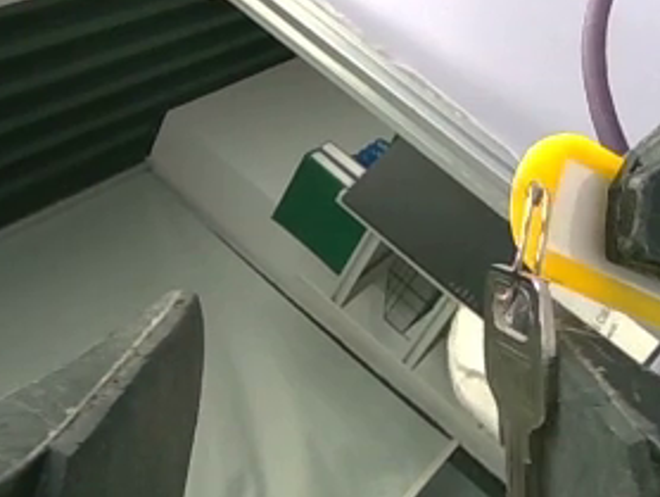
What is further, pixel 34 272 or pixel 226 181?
pixel 226 181

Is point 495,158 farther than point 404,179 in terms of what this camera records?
No

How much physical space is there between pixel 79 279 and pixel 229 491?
3.215 feet

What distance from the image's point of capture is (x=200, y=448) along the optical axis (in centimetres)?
295.0

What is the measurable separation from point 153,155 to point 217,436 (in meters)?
1.31

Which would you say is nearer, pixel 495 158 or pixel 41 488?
pixel 41 488

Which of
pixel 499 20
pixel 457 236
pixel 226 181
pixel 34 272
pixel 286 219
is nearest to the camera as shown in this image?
pixel 499 20

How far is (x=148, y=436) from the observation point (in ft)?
0.38

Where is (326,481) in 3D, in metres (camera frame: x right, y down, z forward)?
(-0.008, 0.729, 2.990)

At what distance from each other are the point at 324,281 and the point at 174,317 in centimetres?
325.1

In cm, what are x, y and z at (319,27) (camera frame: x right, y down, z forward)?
(-0.8, -17.4, 73.2)

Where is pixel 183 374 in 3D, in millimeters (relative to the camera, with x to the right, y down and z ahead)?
(-21, 18, 138)

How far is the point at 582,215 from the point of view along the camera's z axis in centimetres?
13.6

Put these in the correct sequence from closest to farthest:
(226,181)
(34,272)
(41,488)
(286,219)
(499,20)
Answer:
(41,488), (499,20), (286,219), (34,272), (226,181)

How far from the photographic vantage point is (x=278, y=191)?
3.49 m

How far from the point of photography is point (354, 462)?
306.7cm

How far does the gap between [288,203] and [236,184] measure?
0.59 metres

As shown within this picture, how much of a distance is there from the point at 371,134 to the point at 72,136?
43.30 inches

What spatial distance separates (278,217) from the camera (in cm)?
306.5

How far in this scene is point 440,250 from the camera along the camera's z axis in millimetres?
884

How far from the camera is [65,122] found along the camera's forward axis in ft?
11.05

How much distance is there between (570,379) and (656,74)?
55.9 centimetres

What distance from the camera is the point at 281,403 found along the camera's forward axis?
3.15 metres
